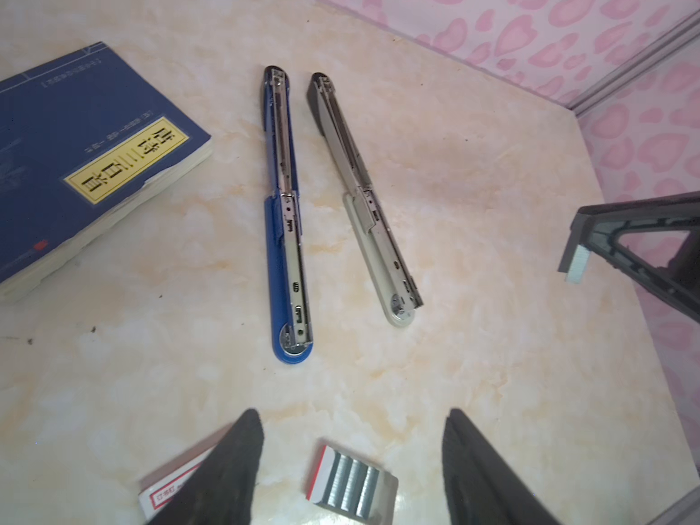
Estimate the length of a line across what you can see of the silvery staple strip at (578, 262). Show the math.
Real size ≈ 2.1 cm
Edges: (572, 283), (584, 247)
Size in the image = √((584 − 572)² + (283 − 247)²) = 38 px
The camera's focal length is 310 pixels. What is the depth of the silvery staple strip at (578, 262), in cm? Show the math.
Distance from the camera = focal length × real size / size in the image = 310 × 2.1 / 38 = 17.1 cm
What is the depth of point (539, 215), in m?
0.524
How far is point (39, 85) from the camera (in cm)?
24.5
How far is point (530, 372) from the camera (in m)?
0.407
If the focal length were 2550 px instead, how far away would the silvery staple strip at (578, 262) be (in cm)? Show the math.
Distance from the camera = focal length × real size / size in the image = 2550 × 2.1 / 38 = 140.9 cm
